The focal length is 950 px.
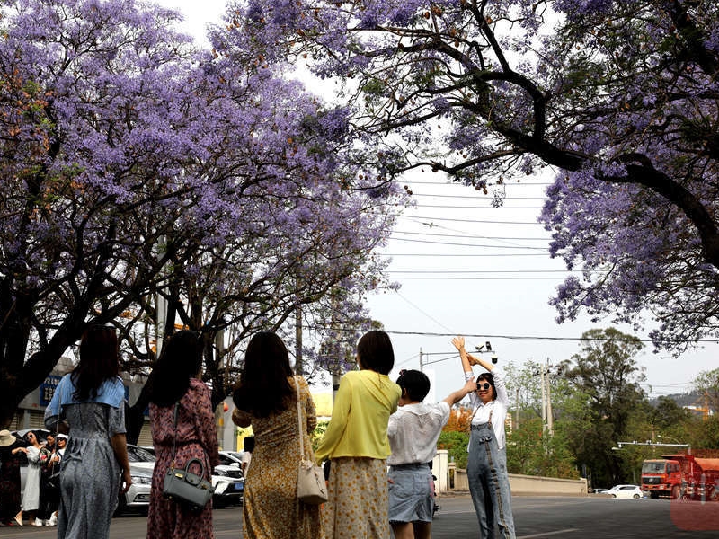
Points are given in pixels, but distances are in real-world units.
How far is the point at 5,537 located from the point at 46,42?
985 centimetres

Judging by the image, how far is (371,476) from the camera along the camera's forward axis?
19.9 ft

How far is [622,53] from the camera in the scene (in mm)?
12106

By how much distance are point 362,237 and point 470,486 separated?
17.0 metres

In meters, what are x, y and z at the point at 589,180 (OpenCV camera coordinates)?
(3.25, -1.27, 13.50)

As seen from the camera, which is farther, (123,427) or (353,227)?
(353,227)

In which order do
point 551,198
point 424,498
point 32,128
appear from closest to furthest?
1. point 424,498
2. point 32,128
3. point 551,198

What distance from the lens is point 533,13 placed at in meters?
12.3

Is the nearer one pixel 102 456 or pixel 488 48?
pixel 102 456

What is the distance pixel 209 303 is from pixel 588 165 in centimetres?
1448

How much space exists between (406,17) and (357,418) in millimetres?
6958

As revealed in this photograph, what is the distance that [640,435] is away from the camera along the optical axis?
73.9m

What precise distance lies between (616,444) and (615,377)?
5.28 meters

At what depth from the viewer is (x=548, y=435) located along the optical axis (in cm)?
5632

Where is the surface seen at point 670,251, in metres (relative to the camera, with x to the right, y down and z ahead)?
(6.41, -0.38, 19.70)

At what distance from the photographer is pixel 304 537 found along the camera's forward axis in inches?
219

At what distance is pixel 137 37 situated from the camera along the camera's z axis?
65.4 ft

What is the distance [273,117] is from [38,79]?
4898 mm

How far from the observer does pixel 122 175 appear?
18.3 meters

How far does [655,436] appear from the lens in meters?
79.1

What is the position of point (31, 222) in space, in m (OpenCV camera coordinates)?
(-6.22, -0.89, 18.04)

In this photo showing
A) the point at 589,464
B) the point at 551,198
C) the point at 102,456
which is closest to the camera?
the point at 102,456
